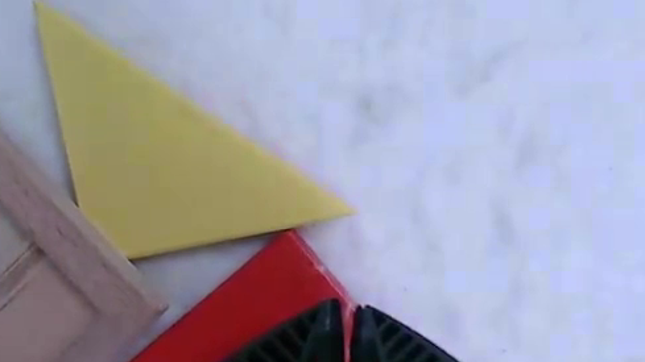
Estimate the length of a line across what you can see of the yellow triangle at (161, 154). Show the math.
True size ≈ 4.0 cm
Endpoints: (107, 236), (194, 106)
Size in pixels = √((194 - 107)² + (236 - 106)²) = 156 px
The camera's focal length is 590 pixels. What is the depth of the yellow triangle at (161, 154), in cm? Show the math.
Distance from the camera = focal length · true size / size in pixels = 590 · 4.0 / 156 = 15.1 cm
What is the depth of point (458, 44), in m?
0.154
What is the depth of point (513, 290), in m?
0.156
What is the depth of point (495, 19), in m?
0.153
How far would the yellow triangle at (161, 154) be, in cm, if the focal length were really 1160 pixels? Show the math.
Distance from the camera = focal length · true size / size in pixels = 1160 · 4.0 / 156 = 29.7 cm
